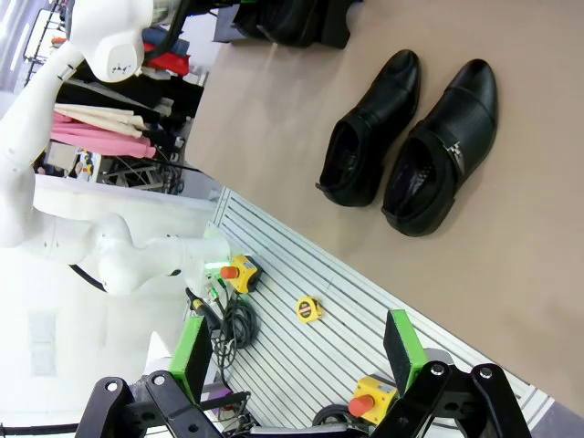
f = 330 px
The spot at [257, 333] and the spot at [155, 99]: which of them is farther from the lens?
The spot at [155, 99].
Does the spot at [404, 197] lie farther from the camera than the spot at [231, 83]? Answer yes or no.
No.
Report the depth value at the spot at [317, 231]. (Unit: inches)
23.8 inches.
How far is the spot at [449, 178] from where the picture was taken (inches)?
14.7 inches.
